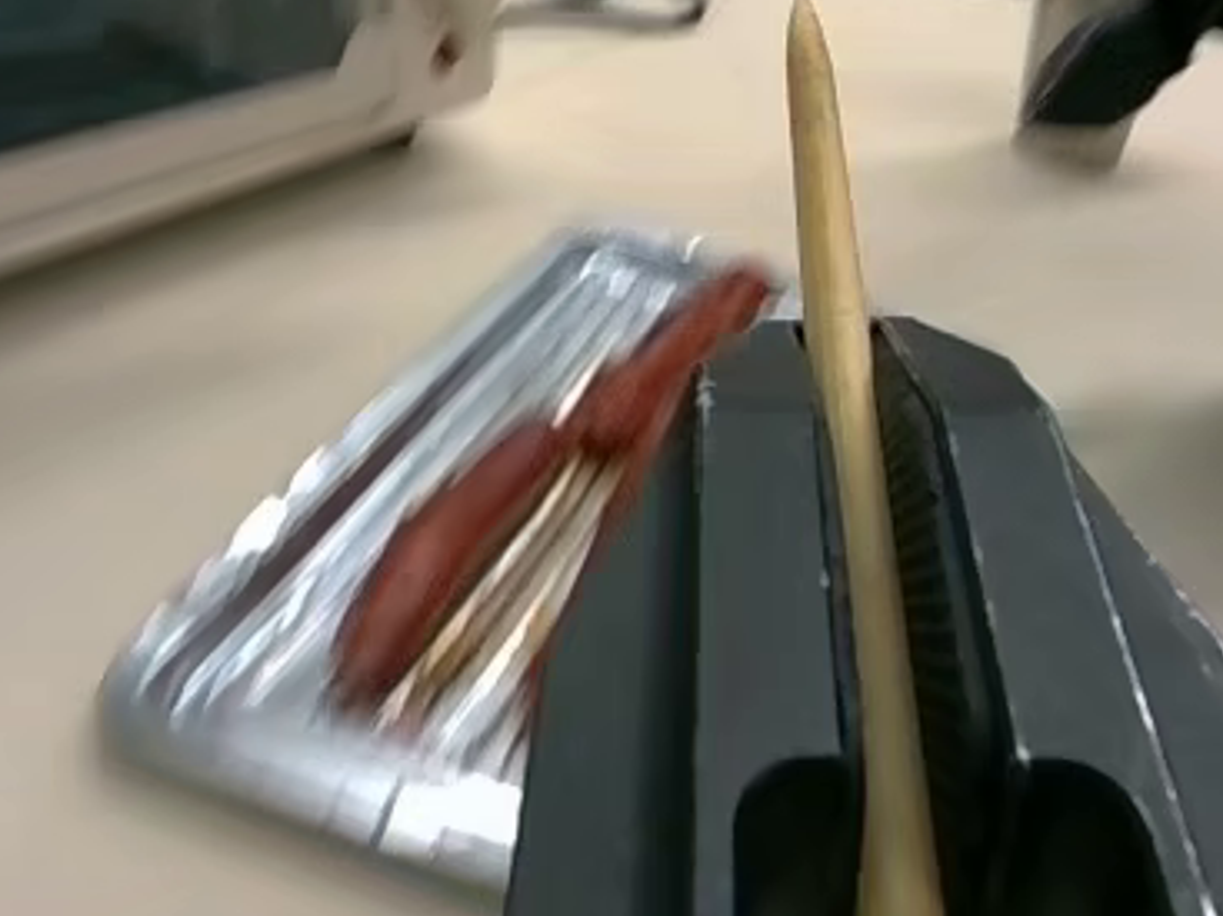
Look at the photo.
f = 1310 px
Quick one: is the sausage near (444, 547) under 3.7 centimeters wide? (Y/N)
Y
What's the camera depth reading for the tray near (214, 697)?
22.8 centimeters
